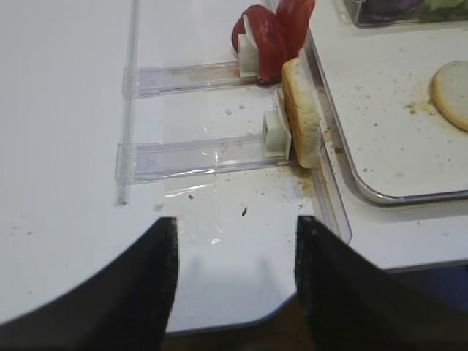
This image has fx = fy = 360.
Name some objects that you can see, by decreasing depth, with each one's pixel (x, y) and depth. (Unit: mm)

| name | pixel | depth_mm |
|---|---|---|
| bread slice | [450, 85] | 365 |
| white plastic block | [248, 50] | 345 |
| red tomato slice | [269, 34] | 335 |
| red tomato slice | [295, 15] | 332 |
| clear acrylic rail frame | [137, 163] | 327 |
| white tray | [399, 148] | 325 |
| white plastic block | [276, 134] | 293 |
| bread slice | [301, 110] | 254 |

